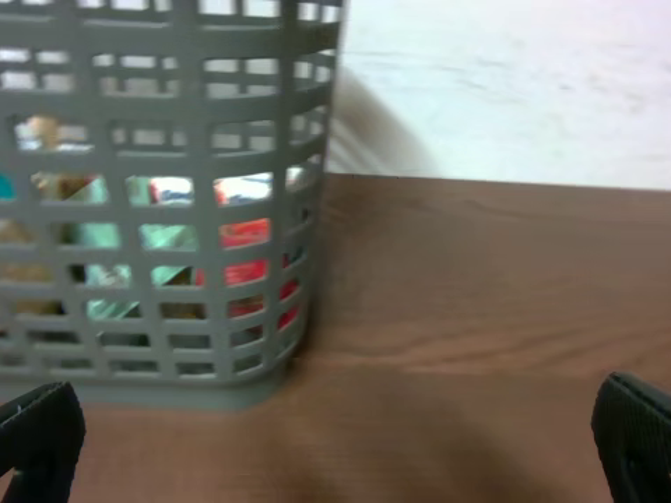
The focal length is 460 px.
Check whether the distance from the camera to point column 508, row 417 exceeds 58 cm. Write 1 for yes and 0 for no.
0
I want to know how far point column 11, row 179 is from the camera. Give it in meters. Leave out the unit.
0.18
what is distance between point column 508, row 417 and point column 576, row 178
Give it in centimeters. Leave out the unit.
44
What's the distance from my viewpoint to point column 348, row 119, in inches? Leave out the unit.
23
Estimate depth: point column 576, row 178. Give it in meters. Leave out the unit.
0.61
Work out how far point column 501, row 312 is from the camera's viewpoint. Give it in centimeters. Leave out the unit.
39
